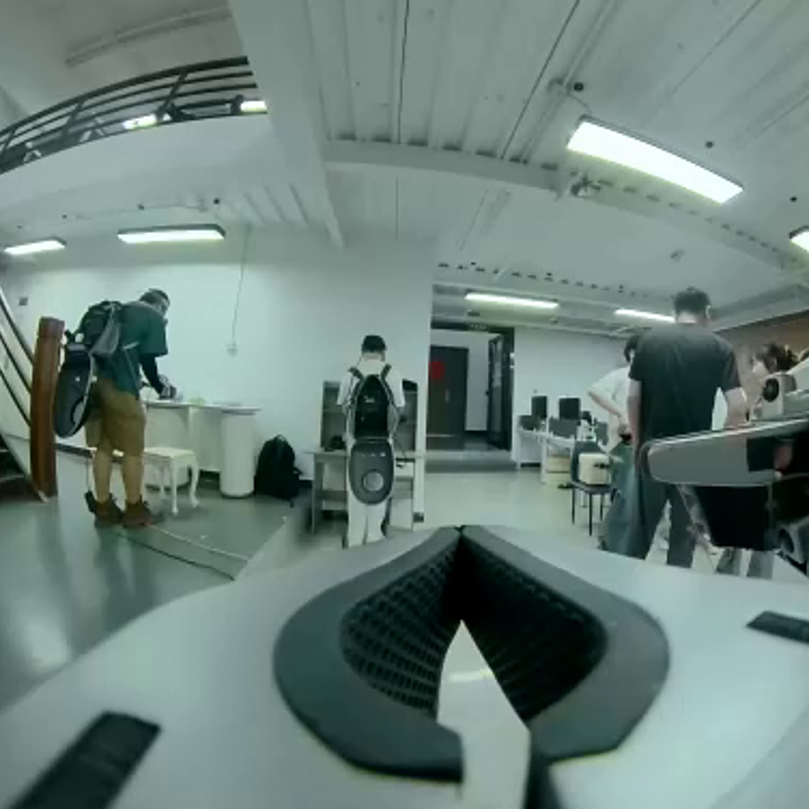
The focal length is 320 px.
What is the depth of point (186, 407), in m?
2.402
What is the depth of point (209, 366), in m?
2.714
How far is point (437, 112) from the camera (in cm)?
161.8
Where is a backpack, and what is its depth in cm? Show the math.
Position in the image: (371, 412)
Edges: (372, 375), (372, 437)
Size in pixels = 437 - 375 = 62 px
Actual size ≈ 41.6 cm
Distance from the camera = focal length · actual size / size in pixels = 320 · 41.6 / 62 = 214.7 cm
